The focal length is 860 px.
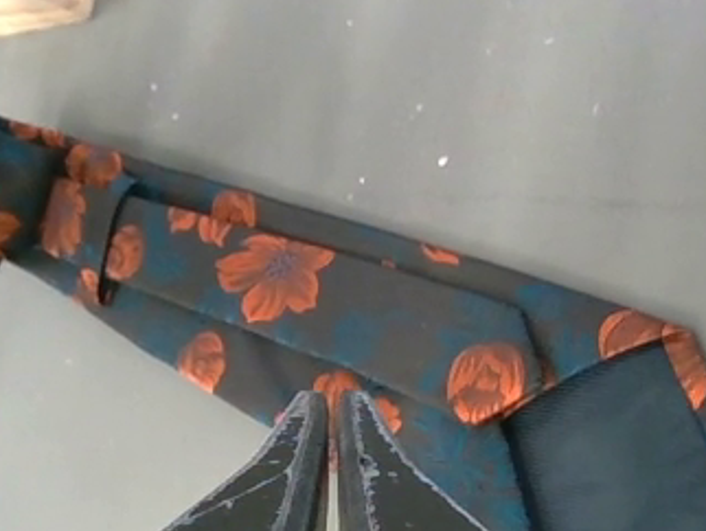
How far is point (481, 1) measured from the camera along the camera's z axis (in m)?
0.259

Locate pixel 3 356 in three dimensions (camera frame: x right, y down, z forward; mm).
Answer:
(-158, 41, 385)

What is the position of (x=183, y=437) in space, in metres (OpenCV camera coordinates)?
(-0.060, 0.061, 0.304)

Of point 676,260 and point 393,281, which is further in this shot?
point 393,281

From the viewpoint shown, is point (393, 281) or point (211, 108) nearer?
point (393, 281)

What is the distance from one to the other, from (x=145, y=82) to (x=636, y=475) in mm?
250

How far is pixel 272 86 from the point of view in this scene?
0.308 m

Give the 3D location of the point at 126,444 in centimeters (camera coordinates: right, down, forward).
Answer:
(-8.6, 6.8, 32.3)

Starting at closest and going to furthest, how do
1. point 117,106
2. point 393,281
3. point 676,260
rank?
point 676,260
point 393,281
point 117,106

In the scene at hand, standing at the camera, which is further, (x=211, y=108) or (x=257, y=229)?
(x=211, y=108)

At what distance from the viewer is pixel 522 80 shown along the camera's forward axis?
9.65 inches

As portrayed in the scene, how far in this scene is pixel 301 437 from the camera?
0.116m

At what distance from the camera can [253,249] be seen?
0.286 m

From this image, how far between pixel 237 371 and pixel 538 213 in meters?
0.111

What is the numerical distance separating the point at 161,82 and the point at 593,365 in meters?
0.217

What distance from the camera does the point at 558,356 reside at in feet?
0.709

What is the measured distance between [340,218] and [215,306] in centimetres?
5.2

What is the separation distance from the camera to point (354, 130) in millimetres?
281

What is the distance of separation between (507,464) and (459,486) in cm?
1.4

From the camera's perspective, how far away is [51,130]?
1.289 feet

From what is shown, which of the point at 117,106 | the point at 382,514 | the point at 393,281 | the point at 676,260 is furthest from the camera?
the point at 117,106

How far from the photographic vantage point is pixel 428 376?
0.232m

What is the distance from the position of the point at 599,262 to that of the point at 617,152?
0.029m
